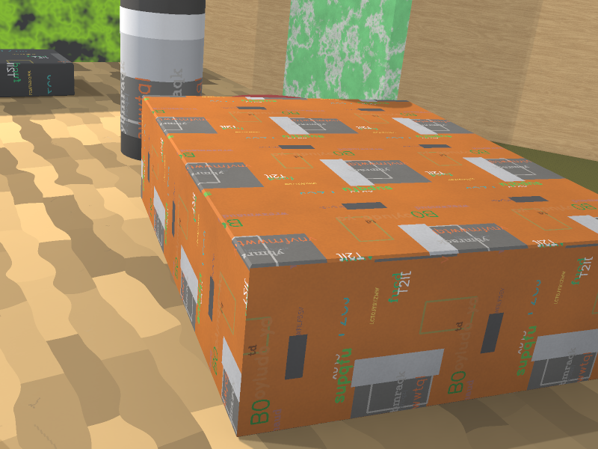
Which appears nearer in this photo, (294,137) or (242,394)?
(242,394)

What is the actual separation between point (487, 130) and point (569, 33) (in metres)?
0.56

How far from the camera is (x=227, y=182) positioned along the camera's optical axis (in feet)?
0.81

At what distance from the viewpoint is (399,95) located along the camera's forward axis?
3.38 metres

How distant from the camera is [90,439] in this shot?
0.663 ft

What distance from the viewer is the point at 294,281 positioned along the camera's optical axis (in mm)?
193

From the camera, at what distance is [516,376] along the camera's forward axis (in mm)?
241

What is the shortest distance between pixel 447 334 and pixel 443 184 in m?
0.07

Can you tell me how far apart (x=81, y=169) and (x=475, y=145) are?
0.24 metres

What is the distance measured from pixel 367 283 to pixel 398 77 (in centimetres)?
203.8

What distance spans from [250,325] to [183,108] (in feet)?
0.58

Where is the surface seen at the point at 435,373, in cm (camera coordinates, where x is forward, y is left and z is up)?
(22.7, -4.6, -5.0)

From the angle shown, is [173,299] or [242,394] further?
[173,299]

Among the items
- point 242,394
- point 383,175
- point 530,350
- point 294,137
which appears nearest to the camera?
point 242,394

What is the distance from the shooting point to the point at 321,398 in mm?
214

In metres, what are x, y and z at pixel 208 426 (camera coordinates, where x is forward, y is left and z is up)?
(0.212, 0.028, -0.063)

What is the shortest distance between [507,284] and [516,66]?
10.294 feet

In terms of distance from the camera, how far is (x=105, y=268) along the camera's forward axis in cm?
30.3

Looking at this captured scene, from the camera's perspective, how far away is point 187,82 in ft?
1.43

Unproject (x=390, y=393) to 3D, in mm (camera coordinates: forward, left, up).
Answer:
(223, -30, -56)

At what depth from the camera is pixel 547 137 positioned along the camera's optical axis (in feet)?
10.40

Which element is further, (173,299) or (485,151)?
(485,151)

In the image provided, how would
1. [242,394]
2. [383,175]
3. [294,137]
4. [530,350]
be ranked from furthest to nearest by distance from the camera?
1. [294,137]
2. [383,175]
3. [530,350]
4. [242,394]
